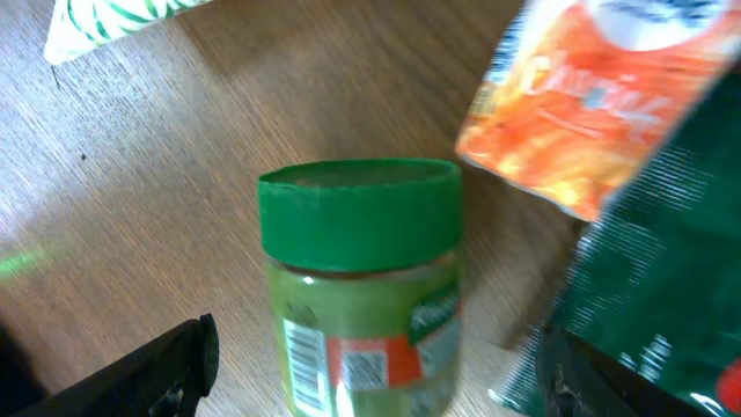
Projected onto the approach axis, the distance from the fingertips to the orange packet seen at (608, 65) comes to 4 centimeters.
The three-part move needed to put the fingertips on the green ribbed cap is 0 centimeters left, 3 centimeters up and 2 centimeters forward.
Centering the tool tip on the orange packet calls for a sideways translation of 7 centimeters right.
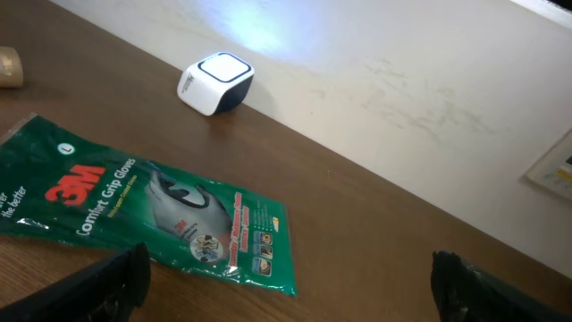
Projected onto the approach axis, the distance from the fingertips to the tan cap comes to 29 centimeters.
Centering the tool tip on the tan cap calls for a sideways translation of 33 centimeters left.
